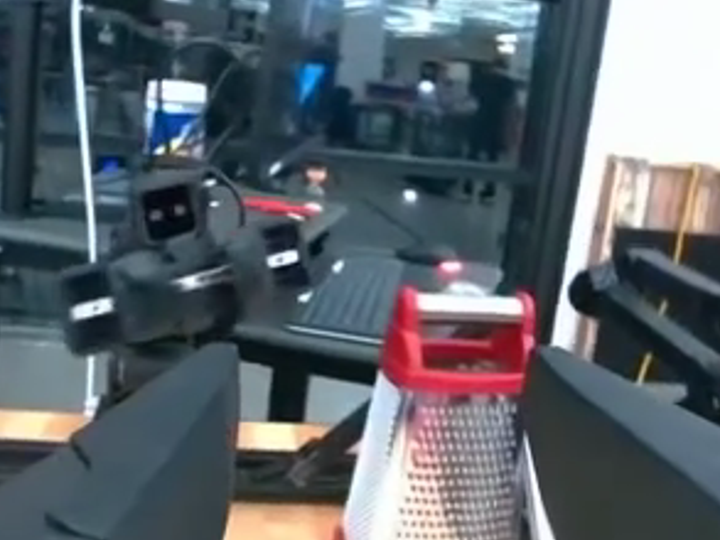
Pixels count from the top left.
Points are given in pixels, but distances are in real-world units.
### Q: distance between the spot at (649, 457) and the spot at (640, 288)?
951 mm.

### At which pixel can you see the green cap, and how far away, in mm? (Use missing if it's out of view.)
missing

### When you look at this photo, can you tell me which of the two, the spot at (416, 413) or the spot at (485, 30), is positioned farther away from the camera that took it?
The spot at (485, 30).

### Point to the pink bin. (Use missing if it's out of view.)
missing

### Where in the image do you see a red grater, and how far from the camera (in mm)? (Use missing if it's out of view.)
(436, 443), 624 mm

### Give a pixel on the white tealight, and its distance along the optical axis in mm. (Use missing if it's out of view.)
missing

